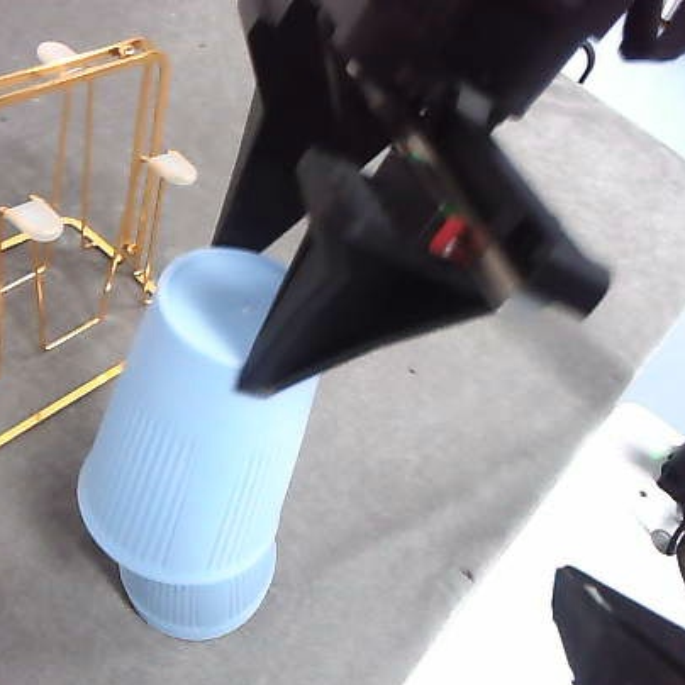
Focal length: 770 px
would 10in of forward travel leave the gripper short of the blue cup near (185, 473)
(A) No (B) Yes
A
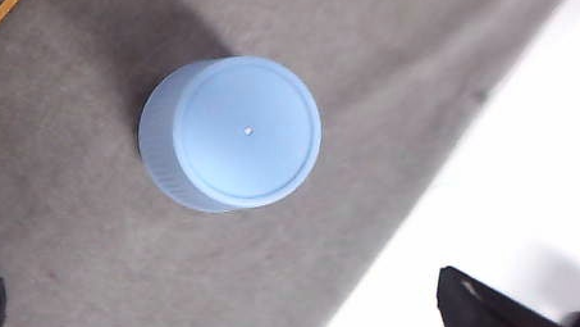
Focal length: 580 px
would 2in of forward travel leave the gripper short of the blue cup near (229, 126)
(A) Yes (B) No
A
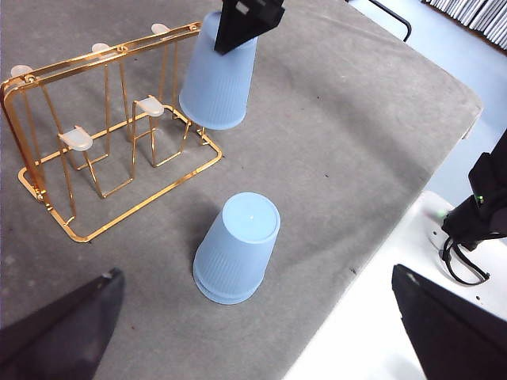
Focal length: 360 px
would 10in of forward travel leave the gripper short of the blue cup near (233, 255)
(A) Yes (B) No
B
